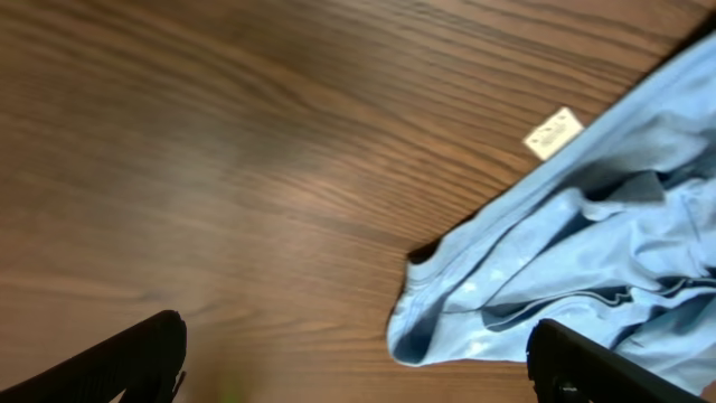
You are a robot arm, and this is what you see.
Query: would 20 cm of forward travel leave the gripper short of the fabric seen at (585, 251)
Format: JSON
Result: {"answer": false}
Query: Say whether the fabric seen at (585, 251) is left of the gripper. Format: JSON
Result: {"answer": false}
